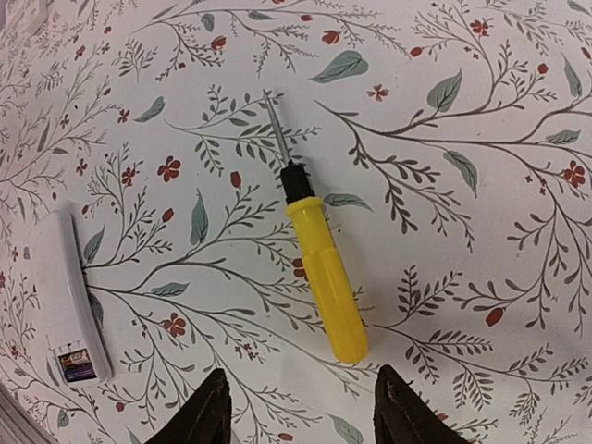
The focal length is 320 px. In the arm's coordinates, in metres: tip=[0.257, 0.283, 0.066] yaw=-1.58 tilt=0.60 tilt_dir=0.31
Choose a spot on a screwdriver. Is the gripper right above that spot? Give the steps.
Screwdriver: at (324, 265)
Where the gripper would land: (327, 338)
Error right in the picture: about 0.003 m
Error up in the picture: about 0.037 m
Picture right, in the arm's axes = (cos(yaw), sin(yaw)) = (cos(-1.58), sin(-1.58)) = (-0.009, -1.000)
Picture up, in the arm's axes = (-sin(yaw), cos(yaw)) = (1.000, -0.009)
Move = error right * picture right + error up * picture up = 0.003 * (-0.009, -1.000) + 0.037 * (1.000, -0.009) = (0.037, -0.003) m
Goal = tip + move = (0.257, 0.283) + (0.037, -0.003) = (0.294, 0.280) m
Length of the move = sqrt(0.037^2 + (-0.003)^2) = 0.037 m
Lined up (within 0.02 m)? 0.037 >= 0.02, so no
